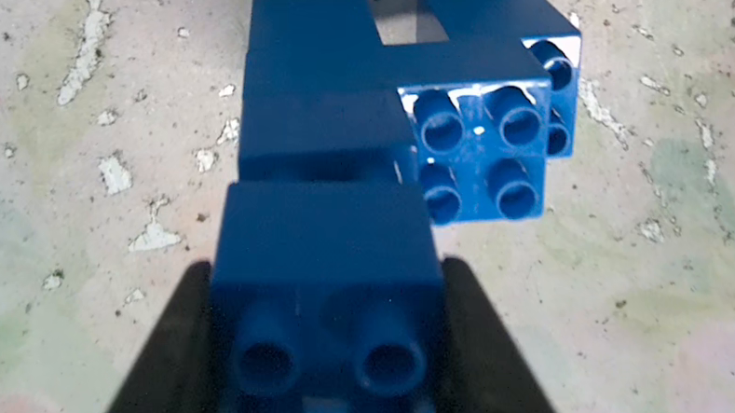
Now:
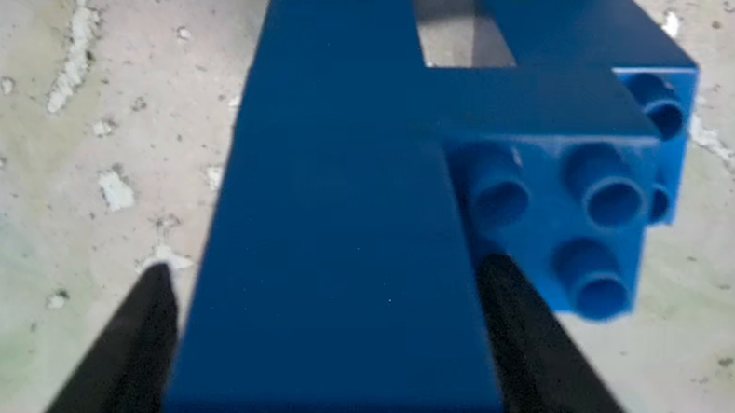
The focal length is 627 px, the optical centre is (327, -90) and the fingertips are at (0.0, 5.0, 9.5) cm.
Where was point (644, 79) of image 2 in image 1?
[543, 45]
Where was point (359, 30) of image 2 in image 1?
[332, 19]
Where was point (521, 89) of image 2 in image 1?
[452, 54]
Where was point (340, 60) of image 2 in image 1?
[327, 41]
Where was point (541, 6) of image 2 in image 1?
out of view
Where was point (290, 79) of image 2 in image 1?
[283, 54]
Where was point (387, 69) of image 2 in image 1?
[354, 45]
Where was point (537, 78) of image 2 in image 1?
[464, 46]
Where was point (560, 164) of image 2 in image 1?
[484, 104]
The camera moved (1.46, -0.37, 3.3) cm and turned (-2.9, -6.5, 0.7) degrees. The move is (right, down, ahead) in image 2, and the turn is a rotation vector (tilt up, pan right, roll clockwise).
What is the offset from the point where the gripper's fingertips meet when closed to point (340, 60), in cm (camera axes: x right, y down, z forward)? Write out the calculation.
Same point in image 1: (327, 41)
Lens distortion: small
Corrected for the turn = (327, 41) rotated by (2.9, 6.5, -0.7) degrees = (400, 8)
Disparity in x = 400 − 340 = 60 px
Pixels from centre = 400 − 327 = 73 px
Depth = (focal length × move right − pixels from centre × move ahead) ÷ disparity = (627 × 1.46 − 73 × 3.3) ÷ 60 = (915.42 − 240.9) ÷ 60 = 674.52 ÷ 60 = 11.2 cm
Right of the camera ≈ 0.2 cm
Down from the camera ≈ 2.5 cm
From the fingertips = (right, down, depth) − fingertips = (0.2, 2.5, 11.2) − (0.0, 5.0, 9.5) = (0.2, -2.5, 1.7) cm
Would closing now pinch that exact spot? no
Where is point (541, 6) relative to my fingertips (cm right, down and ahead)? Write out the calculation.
Same point in image 1: out of view, so can't triangulate
Depth ≈ 13.5 cm
Right of the camera ≈ 4.6 cm
Down from the camera ≈ 1.9 cm
From the fingertips = (right, down, depth) − fingertips = (4.6, 1.9, 13.5) − (0.0, 5.0, 9.5) = (4.6, -3.1, 4.0) cm
Would closing now pinch that exact spot? no
